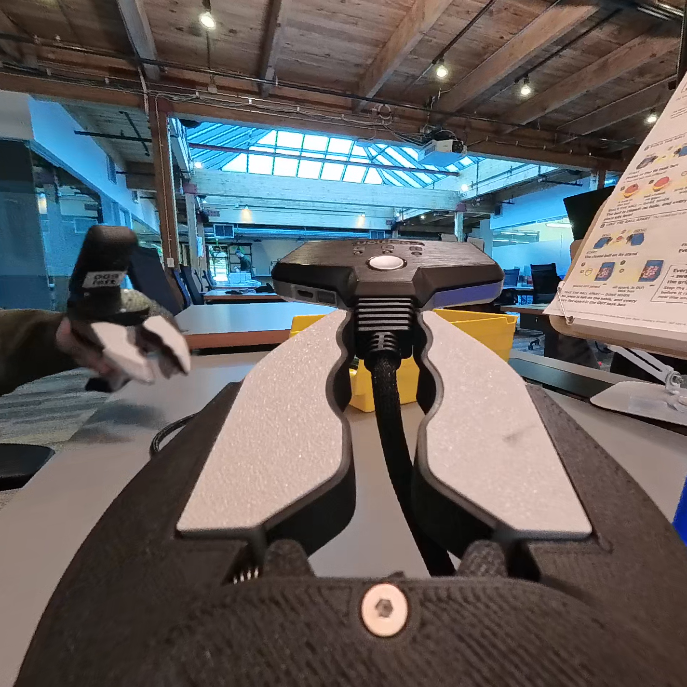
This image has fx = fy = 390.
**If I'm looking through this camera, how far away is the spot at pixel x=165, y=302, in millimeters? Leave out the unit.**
1522

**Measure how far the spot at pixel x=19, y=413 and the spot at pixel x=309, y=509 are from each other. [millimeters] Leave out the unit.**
3547

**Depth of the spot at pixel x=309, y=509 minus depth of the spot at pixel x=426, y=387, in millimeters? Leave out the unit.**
-32

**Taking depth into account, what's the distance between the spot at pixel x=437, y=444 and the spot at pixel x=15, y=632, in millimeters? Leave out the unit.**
231

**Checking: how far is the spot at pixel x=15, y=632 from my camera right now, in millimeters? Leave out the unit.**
195

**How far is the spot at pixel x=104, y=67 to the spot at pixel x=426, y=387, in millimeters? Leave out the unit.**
6075

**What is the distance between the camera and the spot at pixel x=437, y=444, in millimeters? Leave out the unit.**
77

